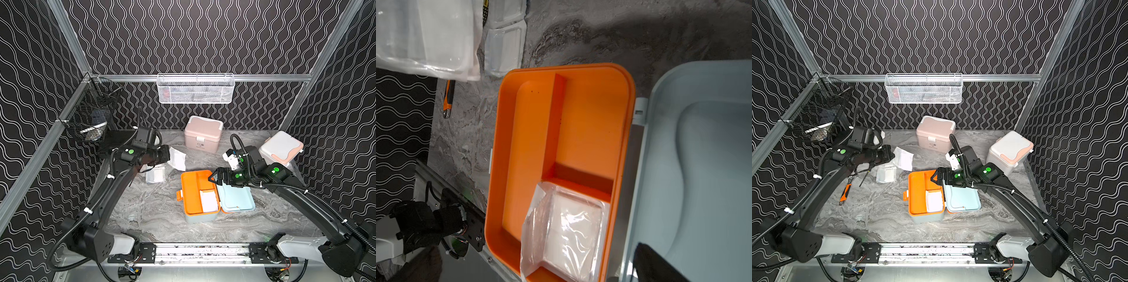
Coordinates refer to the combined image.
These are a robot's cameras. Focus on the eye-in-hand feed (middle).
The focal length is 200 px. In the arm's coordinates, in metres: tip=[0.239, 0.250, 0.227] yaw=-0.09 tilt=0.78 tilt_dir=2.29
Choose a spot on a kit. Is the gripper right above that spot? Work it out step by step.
Kit: at (572, 231)
Where the gripper would land: (608, 209)
Gap right in the picture ≈ -0.042 m
Gap up in the picture ≈ -0.029 m
Picture right, in the arm's axes = (cos(yaw), sin(yaw)) = (cos(-0.09), sin(-0.09)) = (0.996, -0.090)
Picture up, in the arm's axes = (-sin(yaw), cos(yaw)) = (0.090, 0.996)
Move = gap right × picture right + gap up × picture up = -0.042 × (0.996, -0.090) + (-0.029) × (0.090, 0.996) = (-0.044, -0.025) m
New position = tip + move = (0.239, 0.250) + (-0.044, -0.025) = (0.195, 0.225) m
Length of the move = √((-0.044)² + (-0.025)²) = 0.051 m
Lined up (within 0.02 m)? 0.051 ≥ 0.02, so no
